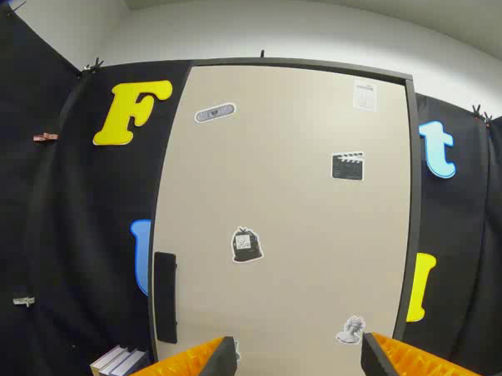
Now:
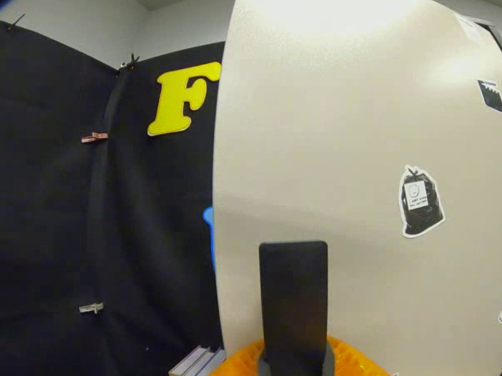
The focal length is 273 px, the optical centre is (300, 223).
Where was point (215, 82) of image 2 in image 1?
[162, 102]
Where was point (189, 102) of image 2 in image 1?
[134, 118]
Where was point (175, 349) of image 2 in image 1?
[98, 348]
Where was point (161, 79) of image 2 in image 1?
[116, 90]
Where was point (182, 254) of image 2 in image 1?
[106, 260]
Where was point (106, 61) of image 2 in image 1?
[73, 61]
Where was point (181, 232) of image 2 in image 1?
[108, 240]
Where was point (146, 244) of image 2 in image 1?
[76, 246]
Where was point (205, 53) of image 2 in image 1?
[160, 69]
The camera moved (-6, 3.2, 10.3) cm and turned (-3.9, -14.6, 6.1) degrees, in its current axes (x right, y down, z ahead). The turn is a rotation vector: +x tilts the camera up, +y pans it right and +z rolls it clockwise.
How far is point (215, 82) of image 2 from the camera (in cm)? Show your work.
In image 1: (162, 102)
Lens distortion: too large to triangulate
Depth ~ 78.5 cm
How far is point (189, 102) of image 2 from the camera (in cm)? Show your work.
In image 1: (134, 118)
Lens distortion: too large to triangulate
Depth ~ 79.5 cm
